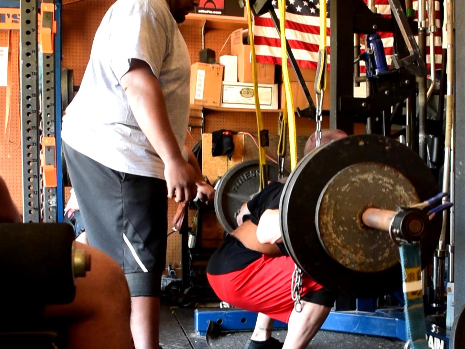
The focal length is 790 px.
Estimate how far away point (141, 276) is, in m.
2.859
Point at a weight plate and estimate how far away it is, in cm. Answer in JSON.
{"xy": [314, 188], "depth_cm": 207.5}
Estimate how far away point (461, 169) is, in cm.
274.0
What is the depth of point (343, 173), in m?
2.077
